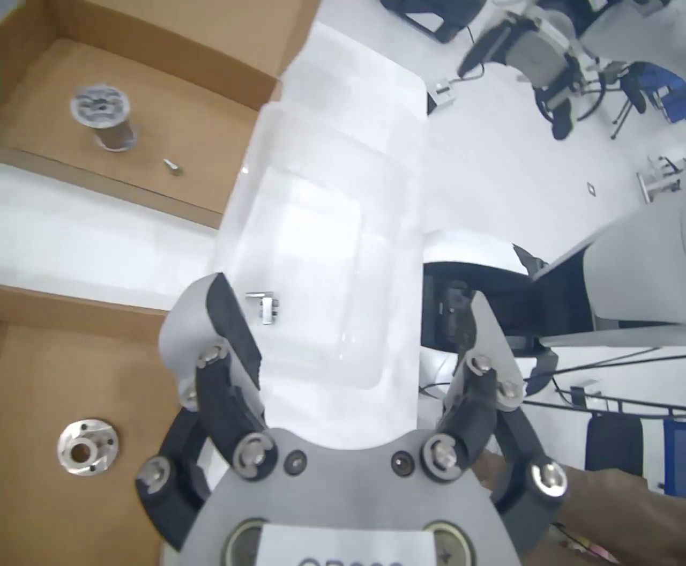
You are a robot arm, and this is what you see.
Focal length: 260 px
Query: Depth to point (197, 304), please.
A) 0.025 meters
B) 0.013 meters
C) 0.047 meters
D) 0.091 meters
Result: D
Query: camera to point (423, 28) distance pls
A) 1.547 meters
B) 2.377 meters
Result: A
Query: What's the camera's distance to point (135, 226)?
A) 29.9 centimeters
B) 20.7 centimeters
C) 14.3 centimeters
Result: A
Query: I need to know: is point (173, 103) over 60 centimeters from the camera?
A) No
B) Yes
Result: A
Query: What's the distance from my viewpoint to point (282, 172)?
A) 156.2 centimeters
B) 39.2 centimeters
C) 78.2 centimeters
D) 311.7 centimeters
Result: B
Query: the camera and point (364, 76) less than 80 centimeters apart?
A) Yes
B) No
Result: A
